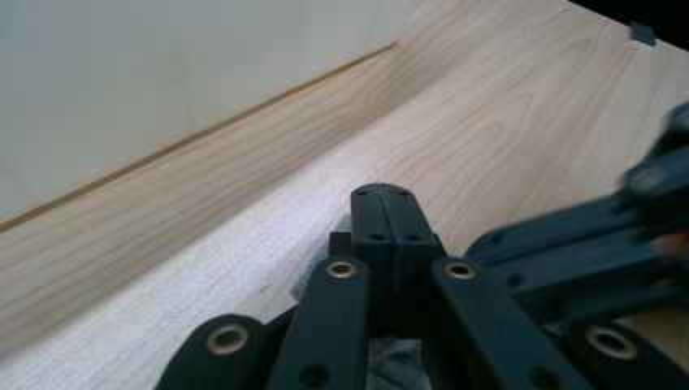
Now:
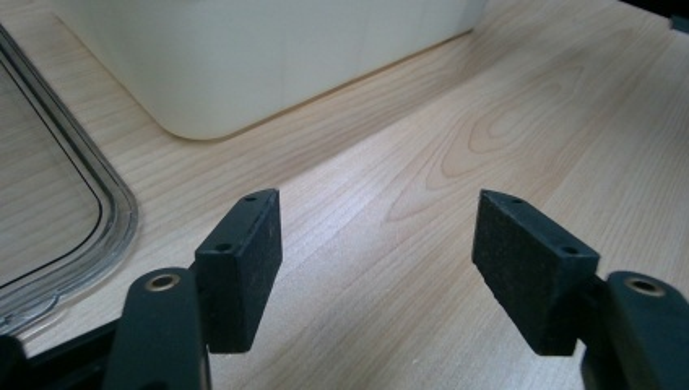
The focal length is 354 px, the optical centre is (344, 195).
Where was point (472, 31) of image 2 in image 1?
[395, 45]
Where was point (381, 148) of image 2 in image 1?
[206, 263]
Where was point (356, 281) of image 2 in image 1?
out of view
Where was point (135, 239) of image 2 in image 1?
out of view
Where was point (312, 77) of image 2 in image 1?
[88, 146]
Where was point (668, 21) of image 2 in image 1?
[628, 30]
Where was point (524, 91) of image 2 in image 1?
[454, 135]
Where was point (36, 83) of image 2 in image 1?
out of view
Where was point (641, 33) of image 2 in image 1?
[599, 44]
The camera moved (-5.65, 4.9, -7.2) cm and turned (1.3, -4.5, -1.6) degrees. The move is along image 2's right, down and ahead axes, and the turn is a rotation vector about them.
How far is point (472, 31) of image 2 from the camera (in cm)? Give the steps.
In image 1: (395, 45)
Lens distortion: small
With the camera's turn undone = (395, 45) rotated by (-1.3, 4.5, 1.6) degrees = (427, 54)
Shift in x = 427 - 472 = -45 px
Pixels from centre = 427 - 344 = 83 px
Depth = (focal length × move right - pixels from centre × move ahead) / shift = (354 × (-5.65) - 83 × (-7.2)) / (-45) = (-2000.1 - (-597.6)) / (-45) = -1402.5 / (-45) = 31.2 cm
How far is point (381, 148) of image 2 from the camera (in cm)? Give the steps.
In image 1: (206, 263)
Lens distortion: small
With the camera's turn undone = (206, 263) rotated by (-1.3, 4.5, 1.6) degrees = (235, 266)
Shift in x = 235 - 381 = -146 px
Pixels from centre = 235 - 344 = -109 px
Depth = (focal length × move right - pixels from centre × move ahead) / shift = (354 × (-5.65) - (-109) × (-7.2)) / (-146) = (-2000.1 - 784.8) / (-146) = -2784.9 / (-146) = 19.1 cm
